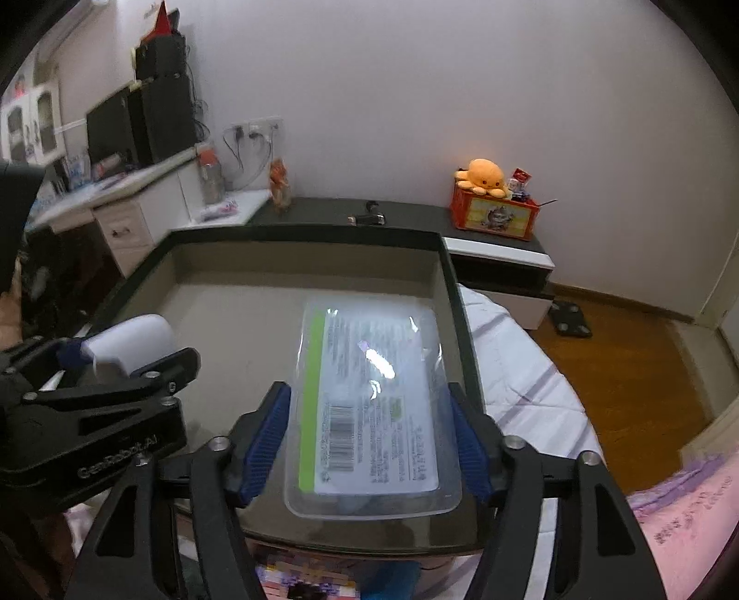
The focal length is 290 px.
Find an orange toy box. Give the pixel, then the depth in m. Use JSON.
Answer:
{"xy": [494, 213], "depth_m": 0.930}

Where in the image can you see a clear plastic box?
(370,360)

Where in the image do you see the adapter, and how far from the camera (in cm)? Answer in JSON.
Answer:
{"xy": [132, 339], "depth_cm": 10.7}

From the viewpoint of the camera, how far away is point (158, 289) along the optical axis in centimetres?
22.9

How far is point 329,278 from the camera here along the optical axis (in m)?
0.266

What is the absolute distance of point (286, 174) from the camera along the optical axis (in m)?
1.005

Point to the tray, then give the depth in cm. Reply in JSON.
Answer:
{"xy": [305, 231], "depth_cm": 24.3}

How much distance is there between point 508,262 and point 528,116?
651 mm

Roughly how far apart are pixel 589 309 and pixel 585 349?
377mm

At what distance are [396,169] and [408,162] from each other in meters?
0.061

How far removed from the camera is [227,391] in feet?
0.595

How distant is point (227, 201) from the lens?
1.072 m

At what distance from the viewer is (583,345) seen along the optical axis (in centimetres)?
110.6

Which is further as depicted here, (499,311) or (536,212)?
(536,212)

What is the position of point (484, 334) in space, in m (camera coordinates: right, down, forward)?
(0.102, 0.015, 0.224)

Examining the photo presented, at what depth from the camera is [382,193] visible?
45.14 inches

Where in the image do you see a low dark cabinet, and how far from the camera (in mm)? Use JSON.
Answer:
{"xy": [407, 217], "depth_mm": 1040}

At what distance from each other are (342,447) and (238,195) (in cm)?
130.4

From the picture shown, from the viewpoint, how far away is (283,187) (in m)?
1.005

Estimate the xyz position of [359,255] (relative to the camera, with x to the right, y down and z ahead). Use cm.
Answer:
(-0.4, -5.5, 25.3)

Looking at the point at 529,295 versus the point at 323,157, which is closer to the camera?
the point at 529,295

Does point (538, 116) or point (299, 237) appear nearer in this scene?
point (299, 237)
